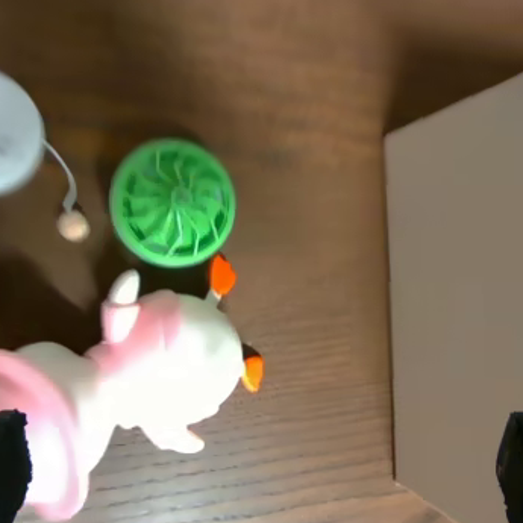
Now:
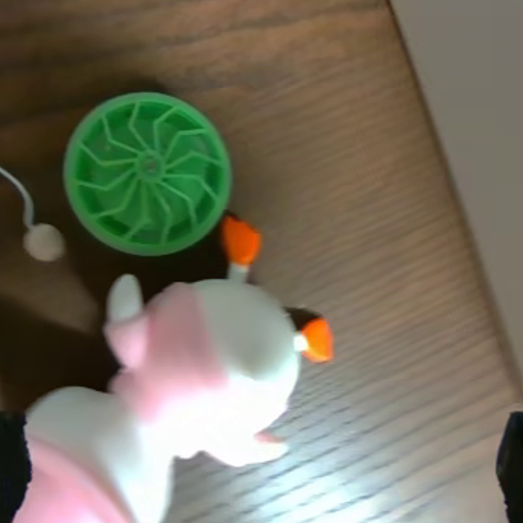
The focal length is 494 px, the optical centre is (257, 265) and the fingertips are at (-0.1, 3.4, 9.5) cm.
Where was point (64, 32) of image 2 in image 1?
[147, 80]
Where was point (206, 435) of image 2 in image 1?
[150, 411]
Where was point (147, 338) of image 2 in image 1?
[131, 323]
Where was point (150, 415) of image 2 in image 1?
[114, 380]
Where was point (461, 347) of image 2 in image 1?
[359, 417]
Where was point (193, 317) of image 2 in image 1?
[172, 315]
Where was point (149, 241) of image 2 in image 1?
[157, 252]
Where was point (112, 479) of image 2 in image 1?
[77, 413]
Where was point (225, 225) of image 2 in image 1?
[214, 260]
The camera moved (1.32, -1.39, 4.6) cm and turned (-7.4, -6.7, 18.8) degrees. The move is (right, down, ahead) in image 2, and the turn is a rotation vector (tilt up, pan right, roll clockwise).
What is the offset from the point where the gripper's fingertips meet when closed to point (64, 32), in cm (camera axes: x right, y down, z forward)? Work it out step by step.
Same point in image 1: (147, 80)
Lens distortion: small
Corrected for the turn = (147, 80) rotated by (7.4, 6.7, -18.8) degrees = (136, 49)
Shift in x = 136 - 64 = 72 px
Pixels from centre = 136 - 257 = -121 px
Depth = (focal length · move right - pixels from centre · move ahead) / shift = (494 · 1.32 - (-121) · 4.6) / 72 = (652.08 - (-556.6)) / 72 = 1208.68 / 72 = 16.8 cm
Right of the camera = (x - centre x) · depth / focal length = (64 - 257) · 16.8 / 494 = -6.6 cm
Down from the camera = (y - centre y) · depth / focal length = (32 - 265) · 16.8 / 494 = -7.9 cm
Offset = (right, down, depth) - fingertips = (-6.6, -7.9, 16.8) - (-0.1, 3.4, 9.5) = (-6.5, -11.3, 7.3) cm
Between the fingers? no
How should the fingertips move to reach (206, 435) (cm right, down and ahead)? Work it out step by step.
Same point in image 1: (150, 411)
Lens distortion: small
Corrected for the turn = (150, 411) rotated by (7.4, 6.7, -18.8) degrees = (251, 359)
Shift in y = 359 - 435 = -76 px
Pixels from centre = 359 - 265 = 94 px
Depth = (focal length · move down - pixels from centre · move ahead) / shift = (494 · (-1.39) - 94 · 4.6) / (-76) = (-686.66 - 432.4) / (-76) = -1119.06 / (-76) = 14.7 cm
Right of the camera = (x - centre x) · depth / focal length = (206 - 257) · 14.7 / 494 = -1.5 cm
Down from the camera = (y - centre y) · depth / focal length = (435 - 265) · 14.7 / 494 = 5.1 cm
Offset = (right, down, depth) - fingertips = (-1.5, 5.1, 14.7) - (-0.1, 3.4, 9.5) = (-1.4, 1.7, 5.2) cm
Between the fingers? no
